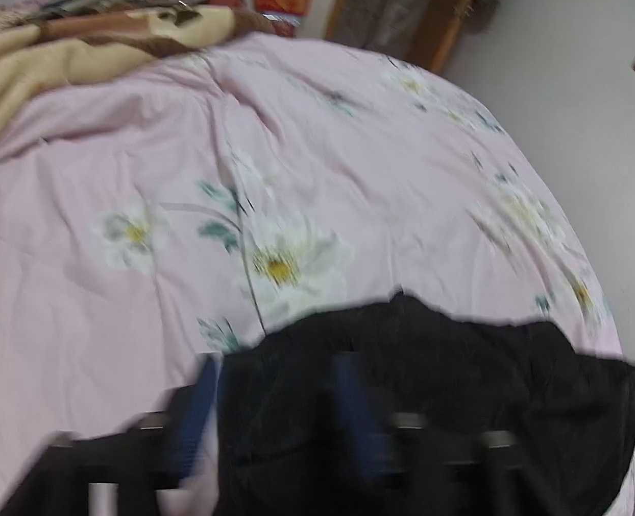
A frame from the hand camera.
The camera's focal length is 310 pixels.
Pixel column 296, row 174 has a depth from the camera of 41.8 cm.
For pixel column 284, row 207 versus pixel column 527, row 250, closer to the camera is pixel column 284, row 207.
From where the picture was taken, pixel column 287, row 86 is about 52.4 cm away.
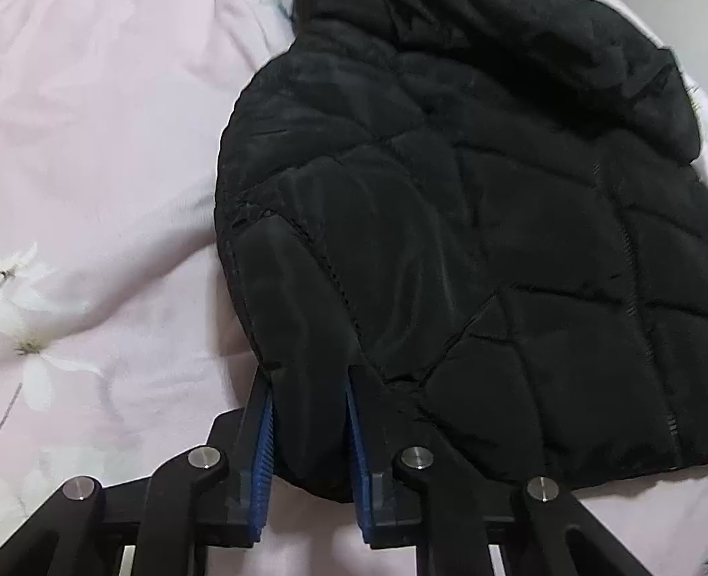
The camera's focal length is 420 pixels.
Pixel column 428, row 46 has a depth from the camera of 27.7 cm.
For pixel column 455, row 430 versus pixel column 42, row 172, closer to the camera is pixel column 455, row 430.
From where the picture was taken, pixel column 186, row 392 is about 15.5 cm away.
